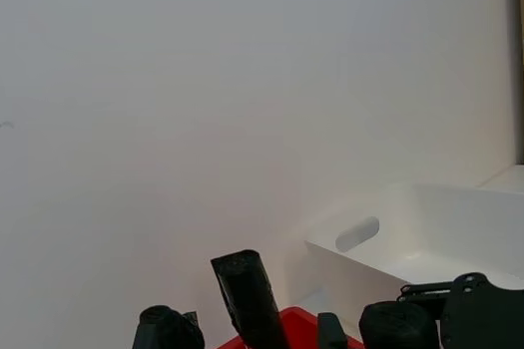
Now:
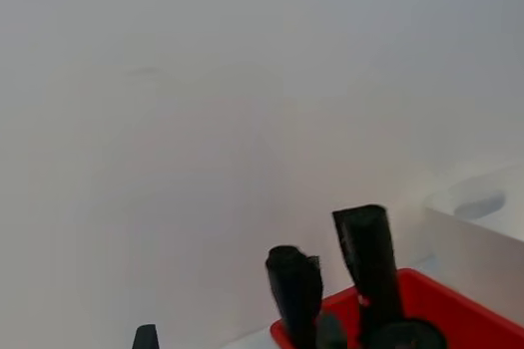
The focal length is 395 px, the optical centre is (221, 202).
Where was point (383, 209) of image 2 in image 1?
[257, 253]
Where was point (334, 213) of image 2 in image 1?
[213, 261]
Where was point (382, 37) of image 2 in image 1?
[249, 81]
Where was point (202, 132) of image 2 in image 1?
[68, 186]
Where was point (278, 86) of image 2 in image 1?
[149, 133]
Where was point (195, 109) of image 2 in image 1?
[57, 163]
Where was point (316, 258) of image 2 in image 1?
[194, 314]
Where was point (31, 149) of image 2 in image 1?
out of view
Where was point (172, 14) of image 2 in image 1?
[21, 64]
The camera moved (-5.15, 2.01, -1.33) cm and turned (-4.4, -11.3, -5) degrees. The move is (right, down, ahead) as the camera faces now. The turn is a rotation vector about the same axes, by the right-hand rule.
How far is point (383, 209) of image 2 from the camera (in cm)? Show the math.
Same point in image 1: (257, 253)
Lens distortion: small
Without the rotation = (257, 253) rotated by (4.4, 11.3, 5) degrees = (334, 230)
Parallax in x = 334 − 383 = -49 px
Pixels from centre = 334 − 221 = 113 px
Depth = (focal length × move right − pixels from centre × move ahead) ÷ parallax = (395 × (-5.15) − 113 × (-1.33)) ÷ (-49) = (-2034.25 − (-150.29)) ÷ (-49) = -1883.96 ÷ (-49) = 38.4 cm
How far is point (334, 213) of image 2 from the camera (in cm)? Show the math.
Same point in image 1: (213, 261)
Lens distortion: small
Without the rotation = (213, 261) rotated by (4.4, 11.3, 5) degrees = (287, 233)
Parallax in x = 287 − 334 = -47 px
Pixels from centre = 287 − 221 = 66 px
Depth = (focal length × move right − pixels from centre × move ahead) ÷ parallax = (395 × (-5.15) − 66 × (-1.33)) ÷ (-47) = (-2034.25 − (-87.78)) ÷ (-47) = -1946.47 ÷ (-47) = 41.4 cm
